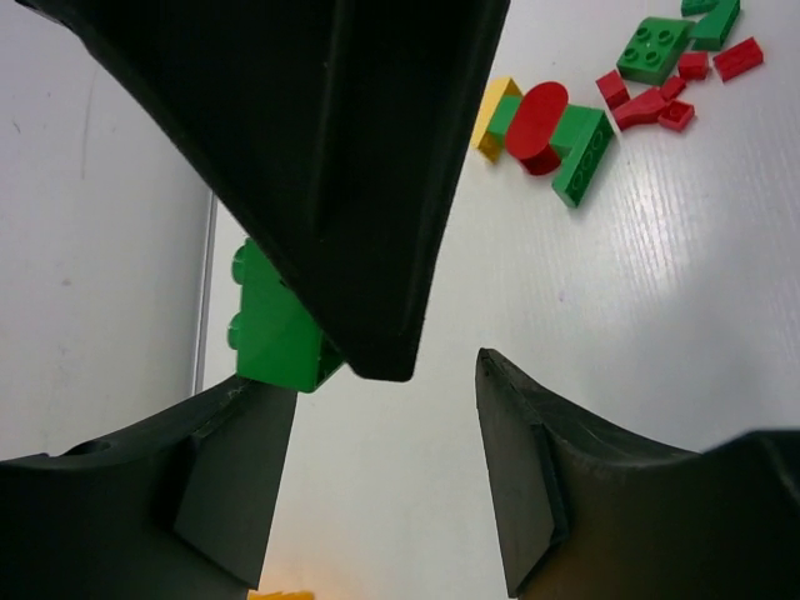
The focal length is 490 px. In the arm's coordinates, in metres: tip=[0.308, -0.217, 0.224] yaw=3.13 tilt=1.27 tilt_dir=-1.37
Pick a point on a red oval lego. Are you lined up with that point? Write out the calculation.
Red oval lego: pixel (534, 124)
Spot straight below the gripper: (384, 360)
Offset right in the image ≈ -0.004 m
Offset up in the image ≈ 0.211 m
Image right, in the arm's axes = (cos(yaw), sin(yaw)) = (cos(3.13), sin(3.13)) = (-1.000, 0.012)
Image up, in the arm's axes = (-sin(yaw), cos(yaw)) = (-0.012, -1.000)
Move = offset right · image right + offset up · image up = -0.004 · (-1.000, 0.012) + 0.211 · (-0.012, -1.000) = (0.001, -0.211) m
New position = tip + move = (0.308, -0.217) + (0.001, -0.211) = (0.309, -0.428) m
Distance to move = √(0.001² + (-0.211)²) = 0.211 m
Lined up (within 0.02 m)? 0.211 ≥ 0.02, so no
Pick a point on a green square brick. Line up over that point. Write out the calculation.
Green square brick: pixel (509, 103)
Spot straight below the gripper: (384, 360)
Offset right in the image ≈ -0.022 m (as if seen from straight overhead; perspective puts the point's pixel right of the landing spot)
Offset up in the image ≈ 0.238 m
Image right, in the arm's axes = (cos(yaw), sin(yaw)) = (cos(3.13), sin(3.13)) = (-1.000, 0.012)
Image up, in the arm's axes = (-sin(yaw), cos(yaw)) = (-0.012, -1.000)
Move = offset right · image right + offset up · image up = -0.022 · (-1.000, 0.012) + 0.238 · (-0.012, -1.000) = (0.019, -0.238) m
New position = tip + move = (0.308, -0.217) + (0.019, -0.238) = (0.327, -0.455) m
Distance to move = √(0.019² + (-0.238)²) = 0.239 m
Lined up before moving (within 0.02 m)? 0.239 ≥ 0.02, so no
